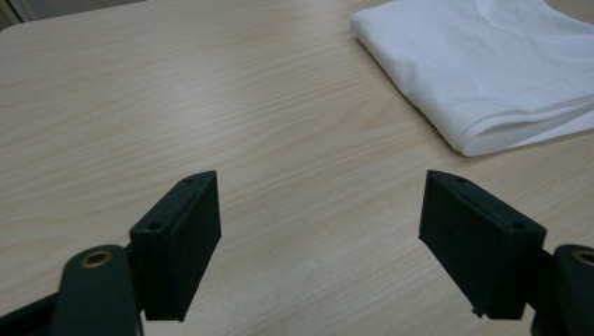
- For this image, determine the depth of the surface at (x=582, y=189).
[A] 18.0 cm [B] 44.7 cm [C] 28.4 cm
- A
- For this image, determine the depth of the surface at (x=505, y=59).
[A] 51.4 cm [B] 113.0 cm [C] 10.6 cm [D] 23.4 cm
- D
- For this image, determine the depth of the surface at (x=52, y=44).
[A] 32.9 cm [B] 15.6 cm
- A
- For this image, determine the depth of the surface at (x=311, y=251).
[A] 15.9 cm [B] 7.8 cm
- A
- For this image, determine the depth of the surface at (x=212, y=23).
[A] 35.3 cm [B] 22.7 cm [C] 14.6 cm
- A
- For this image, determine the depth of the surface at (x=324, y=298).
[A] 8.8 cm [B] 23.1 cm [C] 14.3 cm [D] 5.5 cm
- C
